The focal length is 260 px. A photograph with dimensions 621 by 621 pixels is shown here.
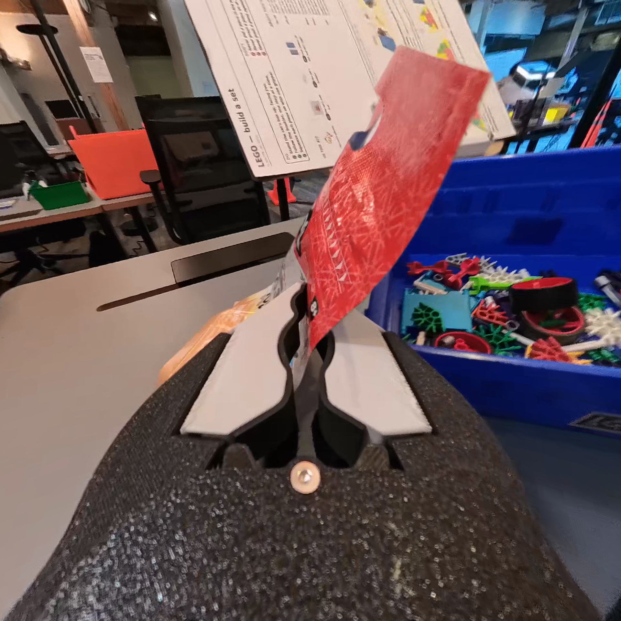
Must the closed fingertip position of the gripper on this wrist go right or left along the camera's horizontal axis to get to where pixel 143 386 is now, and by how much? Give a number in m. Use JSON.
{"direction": "left", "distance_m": 0.182}

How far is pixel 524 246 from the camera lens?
277 millimetres

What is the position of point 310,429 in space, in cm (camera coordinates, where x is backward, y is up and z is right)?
(-23.6, -10.8, 0.0)

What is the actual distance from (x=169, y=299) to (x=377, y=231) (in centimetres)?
41.0

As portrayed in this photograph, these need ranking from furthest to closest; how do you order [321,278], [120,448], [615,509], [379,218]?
[615,509] → [321,278] → [379,218] → [120,448]

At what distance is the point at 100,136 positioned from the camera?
124.5 centimetres

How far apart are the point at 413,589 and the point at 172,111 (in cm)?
134.8

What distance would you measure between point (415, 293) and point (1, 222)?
1837 mm

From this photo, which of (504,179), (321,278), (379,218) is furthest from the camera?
(504,179)

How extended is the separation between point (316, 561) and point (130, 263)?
614 mm

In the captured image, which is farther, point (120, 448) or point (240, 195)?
point (240, 195)

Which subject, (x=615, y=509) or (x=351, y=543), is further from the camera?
(x=615, y=509)

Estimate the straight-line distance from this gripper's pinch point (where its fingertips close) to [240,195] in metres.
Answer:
1.401

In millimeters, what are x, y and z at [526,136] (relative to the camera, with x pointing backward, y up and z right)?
(-2641, 1766, 2192)

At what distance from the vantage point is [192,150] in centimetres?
110.0

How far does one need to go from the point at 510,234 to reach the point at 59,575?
0.362 m

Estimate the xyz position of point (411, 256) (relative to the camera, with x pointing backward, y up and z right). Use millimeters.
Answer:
(-315, 65, 122)

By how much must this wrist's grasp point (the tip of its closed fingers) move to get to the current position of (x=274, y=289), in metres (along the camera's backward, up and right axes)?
(-0.039, 0.000, -0.027)

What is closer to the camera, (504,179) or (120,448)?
(120,448)

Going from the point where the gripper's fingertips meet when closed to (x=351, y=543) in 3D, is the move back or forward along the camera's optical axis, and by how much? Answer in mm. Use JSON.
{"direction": "back", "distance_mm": 109}

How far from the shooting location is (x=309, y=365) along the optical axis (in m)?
0.293

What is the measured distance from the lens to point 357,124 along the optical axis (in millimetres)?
329

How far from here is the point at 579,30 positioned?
437.2 cm

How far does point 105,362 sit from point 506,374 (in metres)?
0.396

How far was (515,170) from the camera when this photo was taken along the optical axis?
23.7 cm

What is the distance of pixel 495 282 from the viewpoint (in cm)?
25.3

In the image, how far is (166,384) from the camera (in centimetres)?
7.5
